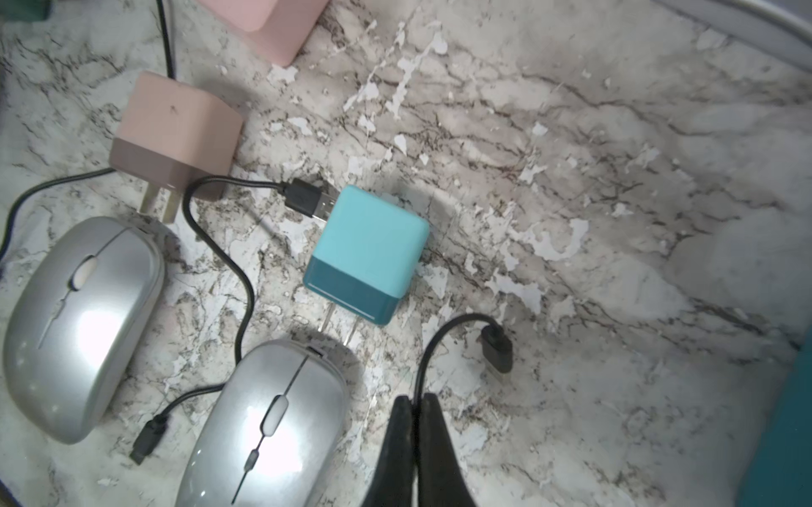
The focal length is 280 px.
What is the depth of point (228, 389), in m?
0.13
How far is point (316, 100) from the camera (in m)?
0.14
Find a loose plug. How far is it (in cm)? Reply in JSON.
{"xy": [142, 445], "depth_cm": 14.5}
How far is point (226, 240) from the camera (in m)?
0.15
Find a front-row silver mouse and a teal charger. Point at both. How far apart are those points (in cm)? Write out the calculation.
Front-row silver mouse: at (268, 425), depth ≈ 12.1 cm
Teal charger: at (368, 255), depth ≈ 11.5 cm
Difference across the image ≈ 8.0 cm
Depth difference = 12.1 - 11.5 = 0.6 cm
Distance = √(difference across the image² + depth difference²) = √(8.0² + 0.6²) = 8.0 cm
